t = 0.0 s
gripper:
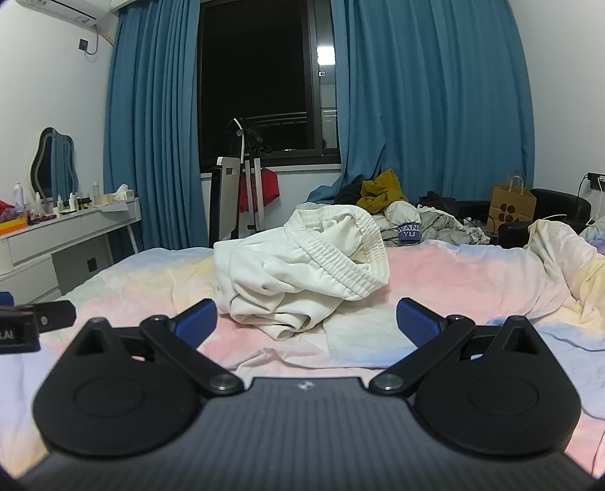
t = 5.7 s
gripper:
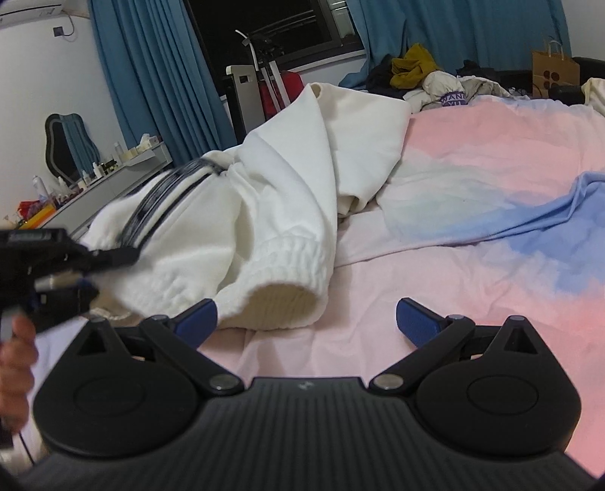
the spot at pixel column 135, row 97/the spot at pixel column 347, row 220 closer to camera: the spot at pixel column 347, row 220
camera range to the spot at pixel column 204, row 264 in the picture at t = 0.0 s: 65 centimetres
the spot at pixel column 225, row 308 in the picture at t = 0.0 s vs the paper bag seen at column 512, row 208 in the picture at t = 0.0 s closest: the spot at pixel column 225, row 308 in the picture at t = 0.0 s
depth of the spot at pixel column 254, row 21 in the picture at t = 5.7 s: 140 centimetres
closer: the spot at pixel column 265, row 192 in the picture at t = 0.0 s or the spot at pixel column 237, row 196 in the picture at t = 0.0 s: the spot at pixel column 237, row 196 in the picture at t = 0.0 s
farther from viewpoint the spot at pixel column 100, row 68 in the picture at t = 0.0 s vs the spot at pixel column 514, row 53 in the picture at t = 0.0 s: the spot at pixel column 100, row 68 in the picture at t = 0.0 s
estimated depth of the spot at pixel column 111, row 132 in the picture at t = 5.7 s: 163 centimetres
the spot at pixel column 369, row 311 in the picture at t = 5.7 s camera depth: 21 centimetres
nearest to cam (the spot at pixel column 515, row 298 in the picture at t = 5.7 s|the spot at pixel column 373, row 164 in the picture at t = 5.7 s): the spot at pixel column 515, row 298 in the picture at t = 5.7 s
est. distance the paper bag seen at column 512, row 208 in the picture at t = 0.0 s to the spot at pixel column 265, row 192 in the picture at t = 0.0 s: 149 centimetres
